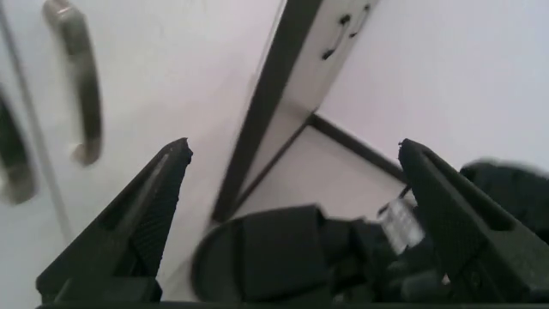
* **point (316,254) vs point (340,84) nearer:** point (316,254)
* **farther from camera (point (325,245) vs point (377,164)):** point (377,164)
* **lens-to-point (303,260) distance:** 9.8 inches
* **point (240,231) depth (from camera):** 10.8 inches
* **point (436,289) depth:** 9.3 inches
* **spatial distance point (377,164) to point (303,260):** 37.5 inches
